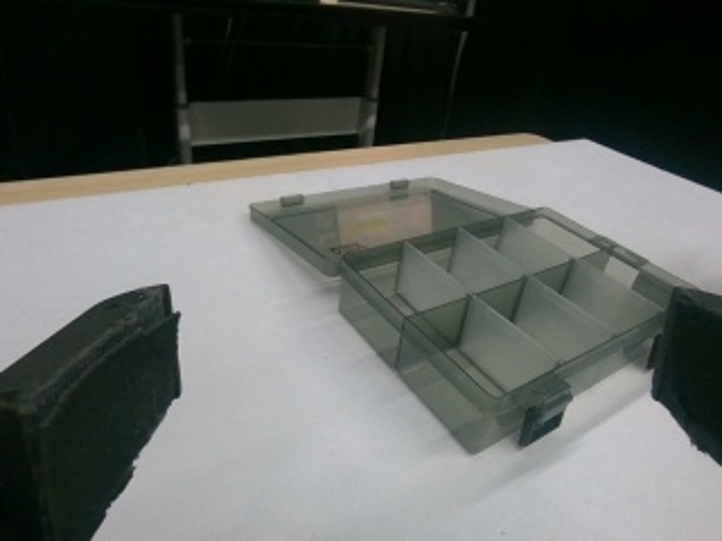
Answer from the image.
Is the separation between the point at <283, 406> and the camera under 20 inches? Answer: yes
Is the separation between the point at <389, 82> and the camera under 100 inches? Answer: yes
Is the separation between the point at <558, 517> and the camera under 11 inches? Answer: yes
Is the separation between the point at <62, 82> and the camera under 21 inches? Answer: no
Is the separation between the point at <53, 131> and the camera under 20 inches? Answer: no
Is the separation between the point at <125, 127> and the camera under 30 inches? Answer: no
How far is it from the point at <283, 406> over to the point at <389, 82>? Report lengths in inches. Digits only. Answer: 57.8
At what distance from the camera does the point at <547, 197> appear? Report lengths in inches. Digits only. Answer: 20.3
